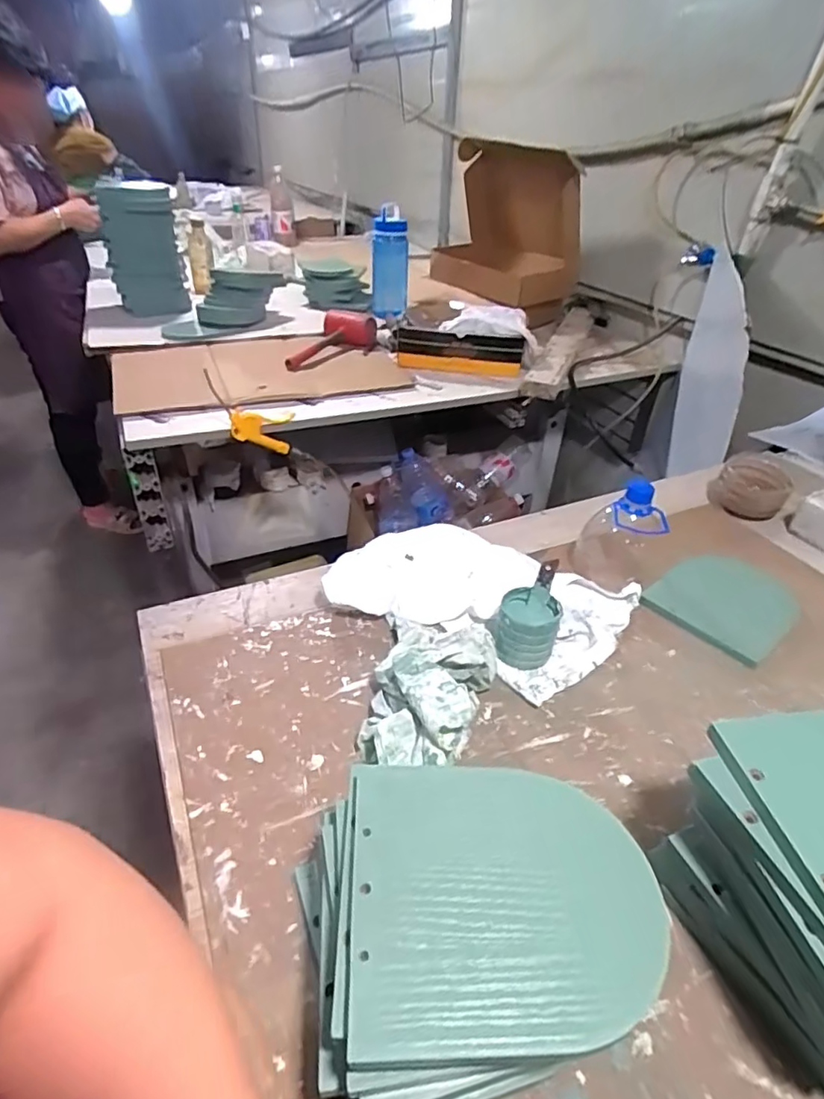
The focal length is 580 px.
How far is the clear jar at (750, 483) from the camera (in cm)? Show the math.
Opposite edges: (707, 488), (793, 488)
Actual span ≈ 13.6 cm
Span in pixels = 793 − 707 = 86 px
Depth = focal length × actual span ÷ span in pixels = 580 × 13.6 ÷ 86 = 91.7 cm
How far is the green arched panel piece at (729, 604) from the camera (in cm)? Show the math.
Opposite edges: (670, 569), (785, 636)
Actual span ≈ 16.1 cm
Span in pixels = √((785 − 670)² + (636 − 569)²) = 133 px
Depth = focal length × actual span ÷ span in pixels = 580 × 16.1 ÷ 133 = 70.2 cm
